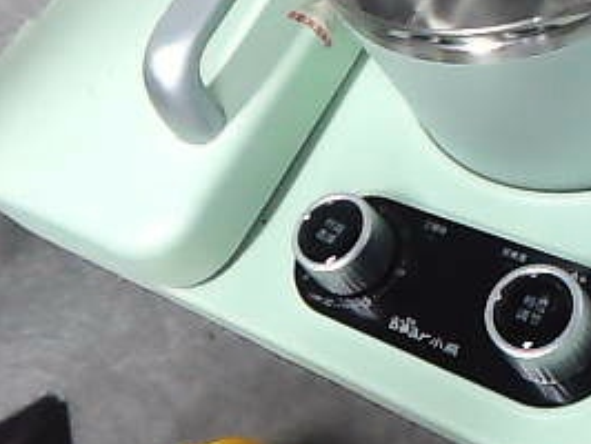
Operator: I need to know if the spot at pixel [303, 396] is closer than 100 centimeters to the camera. Write 1 for yes and 0 for no.
Robot: 1
Operator: Give me the depth of the spot at pixel [29, 203].
Robot: roughly 43.8 centimeters
Operator: Measure how far the spot at pixel [216, 240] and the spot at pixel [303, 396] are from each other.
Robot: roughly 8.0 centimeters
